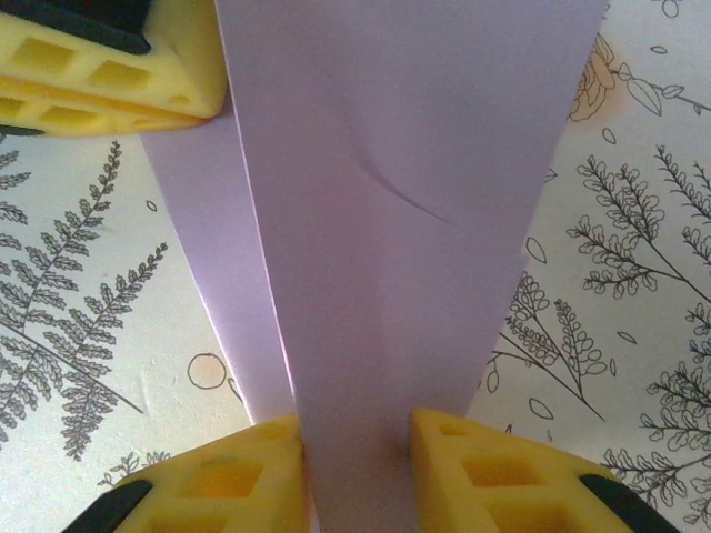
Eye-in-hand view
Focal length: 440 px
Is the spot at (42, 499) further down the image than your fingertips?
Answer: yes
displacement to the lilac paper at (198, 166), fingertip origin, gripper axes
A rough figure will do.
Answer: 4 centimetres to the left, 5 centimetres up, 3 centimetres forward
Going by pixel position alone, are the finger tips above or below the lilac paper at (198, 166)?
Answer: below
